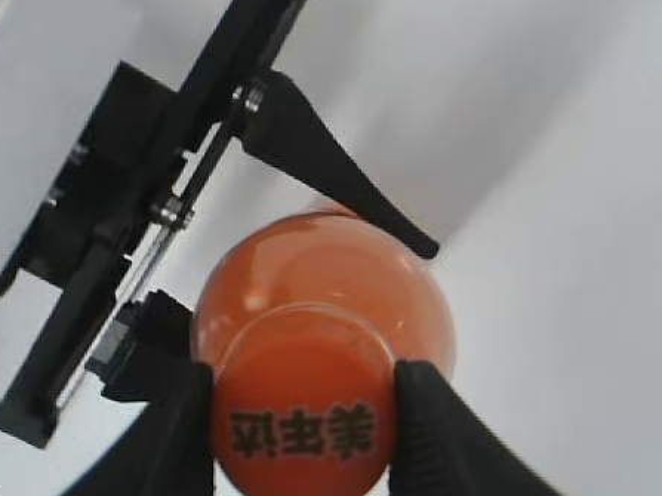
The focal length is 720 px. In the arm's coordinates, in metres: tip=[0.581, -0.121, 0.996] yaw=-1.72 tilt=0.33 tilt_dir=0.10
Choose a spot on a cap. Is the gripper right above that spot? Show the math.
Cap: at (301, 436)
Going straight down, the gripper lands at: (305, 419)
Error right in the picture ~ 0.000 m
Error up in the picture ~ 0.001 m
Picture right, in the arm's axes = (cos(yaw), sin(yaw)) = (cos(-1.72), sin(-1.72)) = (-0.149, -0.989)
Picture up, in the arm's axes = (-sin(yaw), cos(yaw)) = (0.989, -0.149)
Move = error right * picture right + error up * picture up = 0.000 * (-0.149, -0.989) + 0.001 * (0.989, -0.149) = (0.001, 0.000) m
Goal = tip + move = (0.581, -0.121) + (0.001, 0.000) = (0.582, -0.121) m
Distance to move = sqrt(0.001**2 + 0.000**2) = 0.001 m
Lined up (within 0.02 m)? 0.001 < 0.02, so yes
